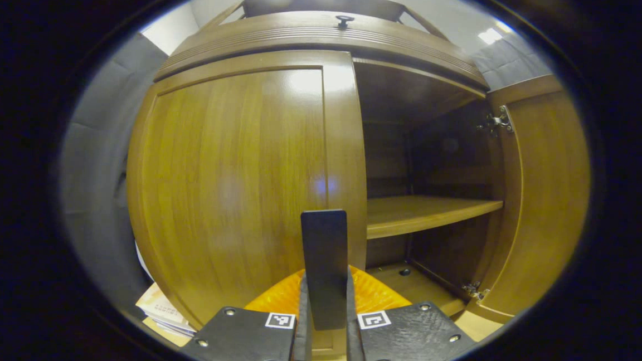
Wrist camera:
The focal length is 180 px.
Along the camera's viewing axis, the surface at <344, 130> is 16 cm out.
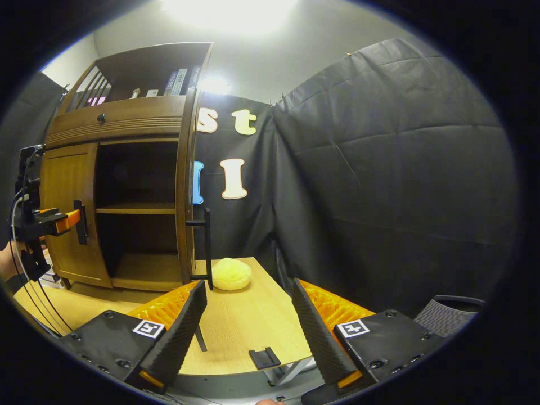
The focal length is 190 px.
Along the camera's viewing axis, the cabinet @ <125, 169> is 64 cm out.
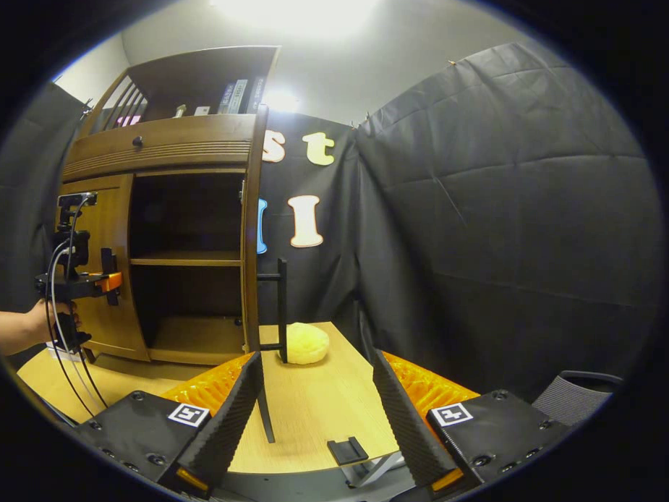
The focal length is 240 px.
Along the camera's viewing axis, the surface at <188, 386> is 8 cm out.
